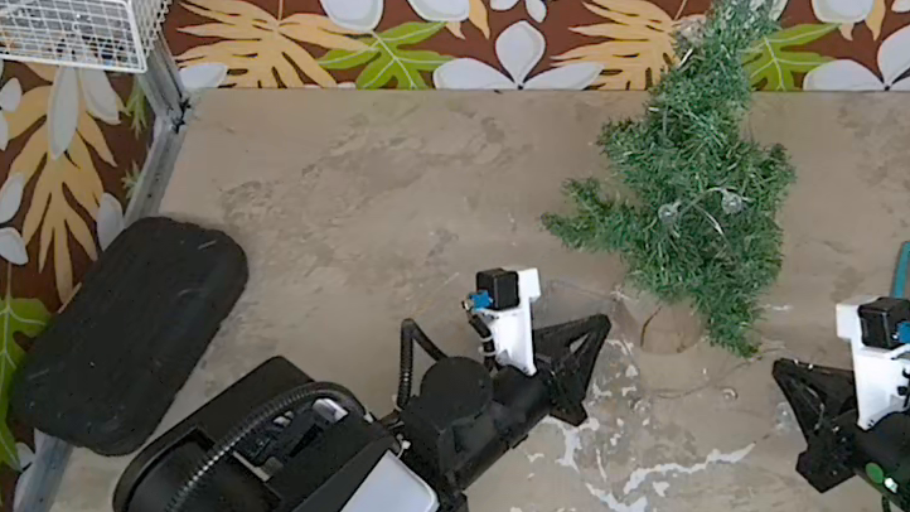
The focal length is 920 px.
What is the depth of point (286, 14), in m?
1.18
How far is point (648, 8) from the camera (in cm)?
114.4
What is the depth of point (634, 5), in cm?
114.6
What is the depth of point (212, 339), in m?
1.00
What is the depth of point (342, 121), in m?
1.21
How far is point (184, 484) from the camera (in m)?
0.46
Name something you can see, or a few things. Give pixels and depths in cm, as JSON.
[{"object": "small green christmas tree", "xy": [688, 209], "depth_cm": 78.4}, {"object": "black oval case", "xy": [114, 360], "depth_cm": 91.1}]
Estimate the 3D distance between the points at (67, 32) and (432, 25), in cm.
47.5
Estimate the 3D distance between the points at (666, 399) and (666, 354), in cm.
4.7
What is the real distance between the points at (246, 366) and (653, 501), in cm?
45.3
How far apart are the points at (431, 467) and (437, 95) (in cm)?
64.6
